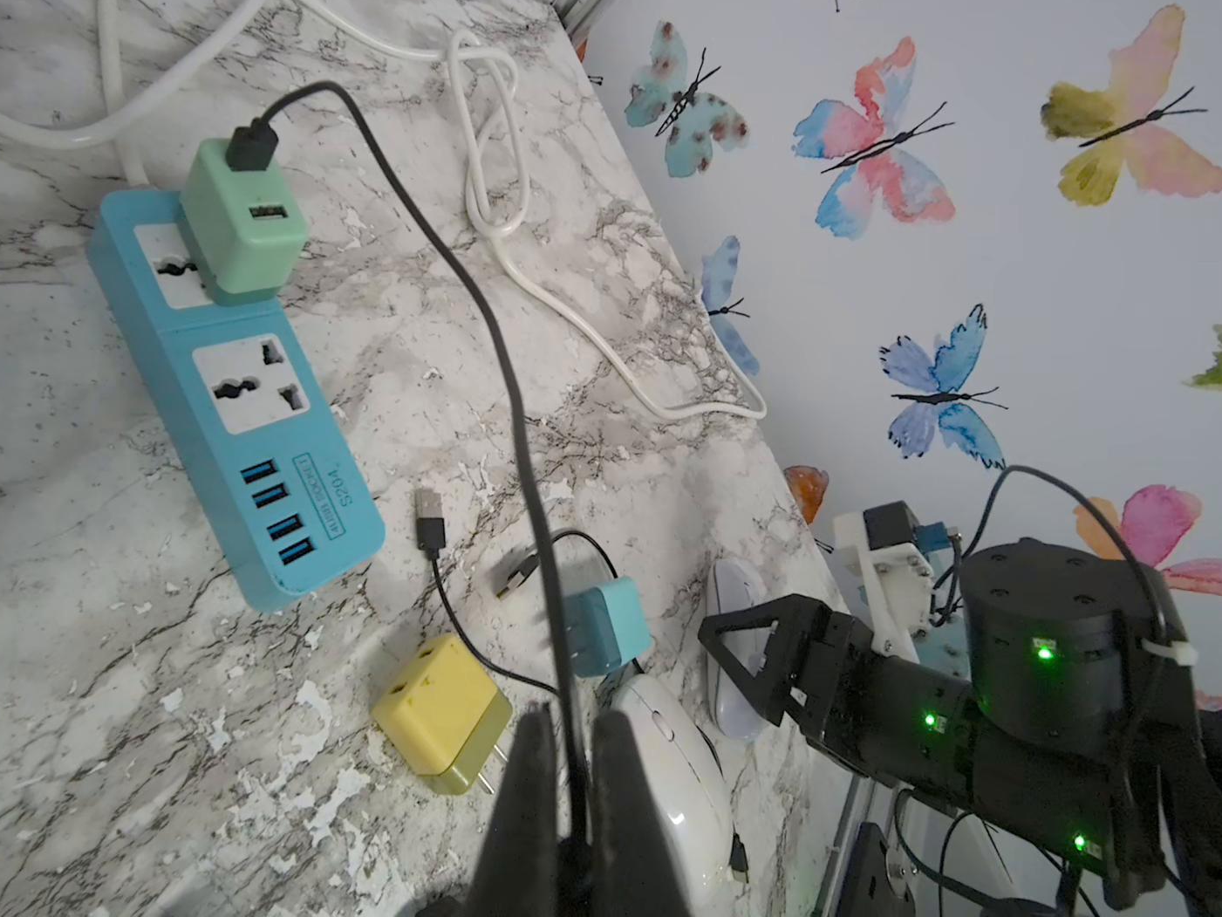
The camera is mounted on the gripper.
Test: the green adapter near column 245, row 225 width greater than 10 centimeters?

no

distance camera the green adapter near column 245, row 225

about 20.4 centimeters

